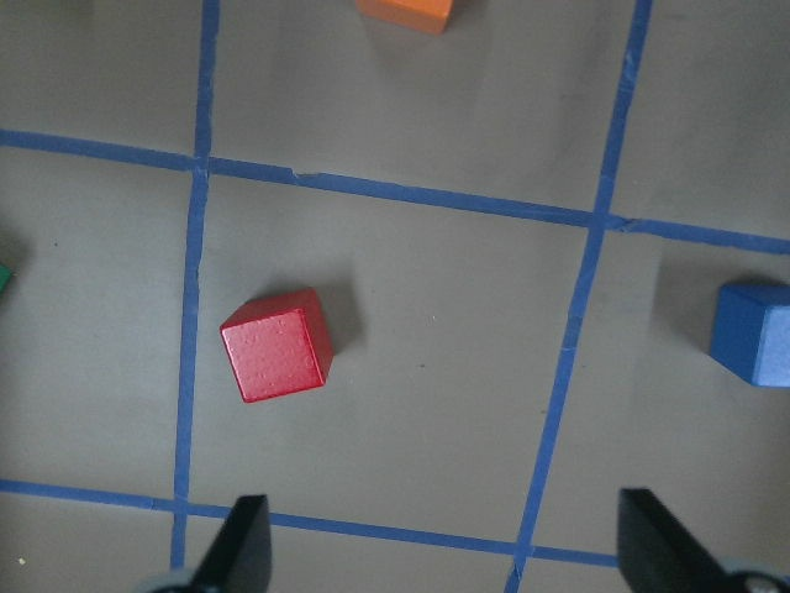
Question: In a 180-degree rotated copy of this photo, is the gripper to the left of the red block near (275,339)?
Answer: Yes.

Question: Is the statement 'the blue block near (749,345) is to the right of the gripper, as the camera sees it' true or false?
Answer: True.

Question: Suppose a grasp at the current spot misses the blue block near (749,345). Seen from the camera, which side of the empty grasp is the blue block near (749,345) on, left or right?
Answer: Right.

